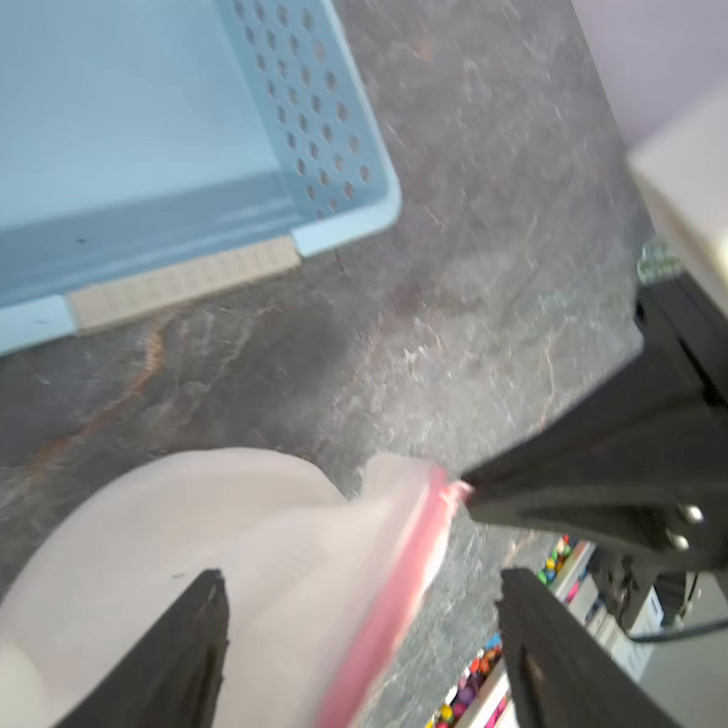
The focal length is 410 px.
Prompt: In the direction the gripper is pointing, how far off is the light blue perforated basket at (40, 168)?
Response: 14.6 centimeters forward.

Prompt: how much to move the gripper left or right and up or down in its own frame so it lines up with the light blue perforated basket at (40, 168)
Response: To center the light blue perforated basket at (40, 168) on the tool axis, the gripper moves 14.9 centimeters left and 7.6 centimeters up.

